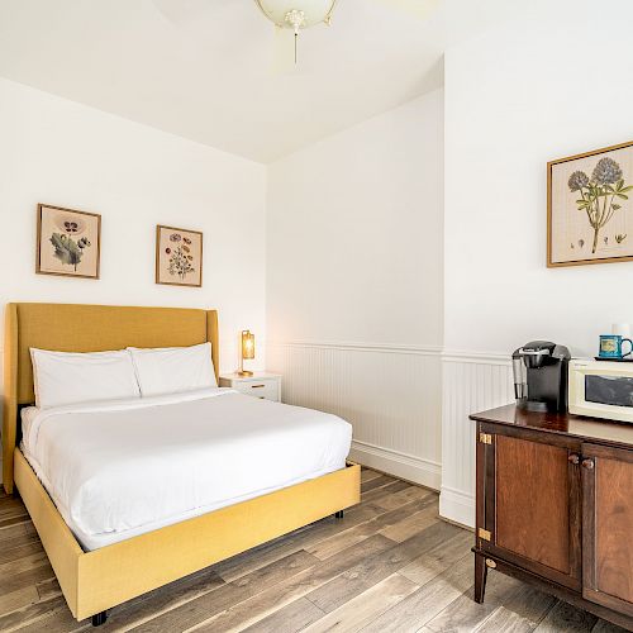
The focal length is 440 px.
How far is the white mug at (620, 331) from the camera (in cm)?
192.7
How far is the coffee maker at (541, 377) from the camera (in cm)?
203.3
